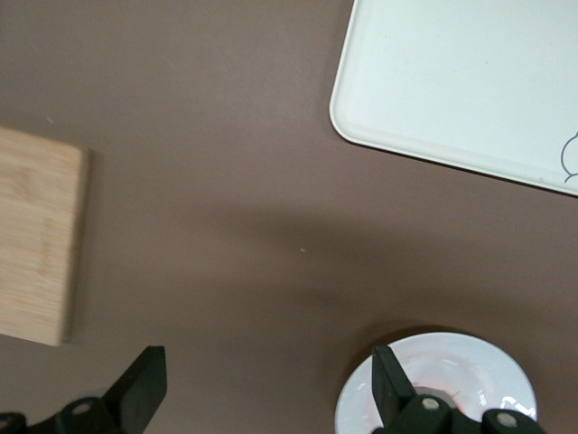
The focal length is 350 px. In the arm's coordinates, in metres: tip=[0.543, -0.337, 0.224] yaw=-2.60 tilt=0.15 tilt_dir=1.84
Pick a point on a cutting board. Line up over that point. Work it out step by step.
Cutting board: at (42, 172)
Where the gripper would land: (291, 228)
Offset right in the picture ≈ -0.266 m
Offset up in the picture ≈ 0.068 m
Picture right, in the arm's axes = (cos(yaw), sin(yaw)) = (cos(-2.60), sin(-2.60)) = (-0.857, -0.516)
Picture up, in the arm's axes = (-sin(yaw), cos(yaw)) = (0.516, -0.857)
Move = offset right · picture right + offset up · picture up = -0.266 · (-0.857, -0.516) + 0.068 · (0.516, -0.857) = (0.263, 0.079) m
New position = tip + move = (0.543, -0.337) + (0.263, 0.079) = (0.806, -0.258) m
Distance to move = √(0.263² + 0.079²) = 0.275 m
Lined up before the move (within 0.02 m)? 0.275 ≥ 0.02, so no
